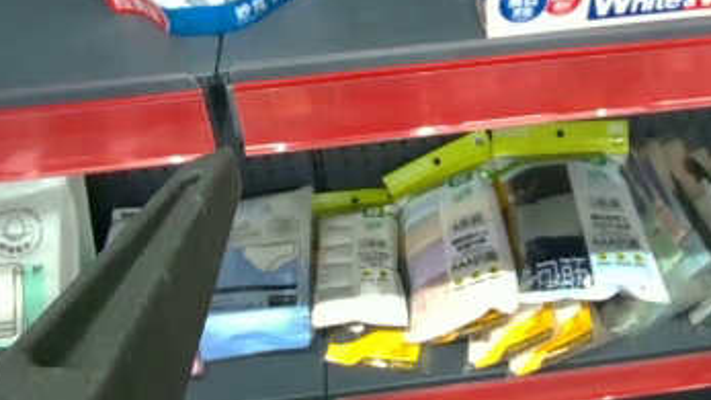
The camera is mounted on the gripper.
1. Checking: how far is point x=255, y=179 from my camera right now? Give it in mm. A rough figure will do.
806 mm.
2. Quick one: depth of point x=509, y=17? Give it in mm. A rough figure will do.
346 mm.
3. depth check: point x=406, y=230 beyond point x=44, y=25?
Yep.
